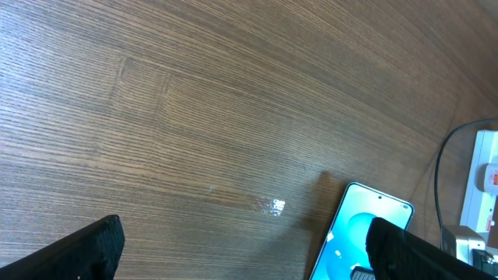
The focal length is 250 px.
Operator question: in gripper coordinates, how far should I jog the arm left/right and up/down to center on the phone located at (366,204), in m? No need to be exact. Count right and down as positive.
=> [+0.14, +0.13]
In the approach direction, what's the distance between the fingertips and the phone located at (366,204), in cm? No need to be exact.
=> 17
